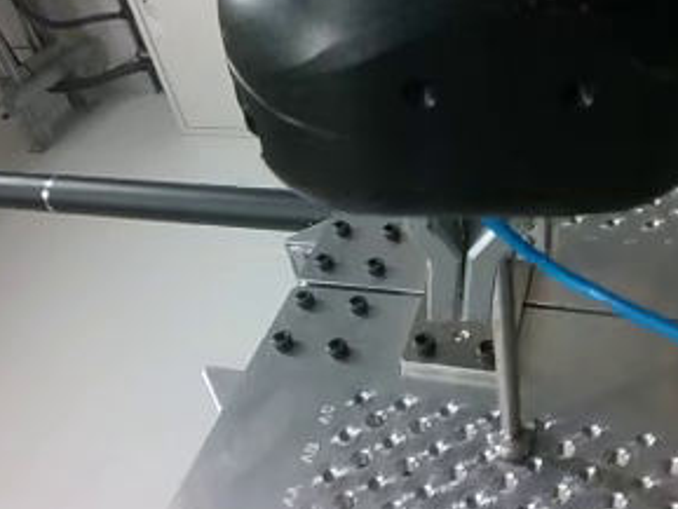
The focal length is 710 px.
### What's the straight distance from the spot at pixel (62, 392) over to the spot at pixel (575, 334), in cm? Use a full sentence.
The direct distance between the spot at pixel (62, 392) and the spot at pixel (575, 334) works out to 127.9 cm.

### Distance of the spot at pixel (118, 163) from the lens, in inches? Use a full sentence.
From the viewpoint of this photo, the spot at pixel (118, 163) is 78.3 in away.

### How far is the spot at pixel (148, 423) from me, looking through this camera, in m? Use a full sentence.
In this image, the depth of the spot at pixel (148, 423) is roughly 1.315 m.

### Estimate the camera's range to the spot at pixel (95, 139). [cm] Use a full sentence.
Along the camera's viewing axis, the spot at pixel (95, 139) is 211.8 cm out.

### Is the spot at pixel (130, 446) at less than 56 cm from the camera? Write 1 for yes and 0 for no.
0

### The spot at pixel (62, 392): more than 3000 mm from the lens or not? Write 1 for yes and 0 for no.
0

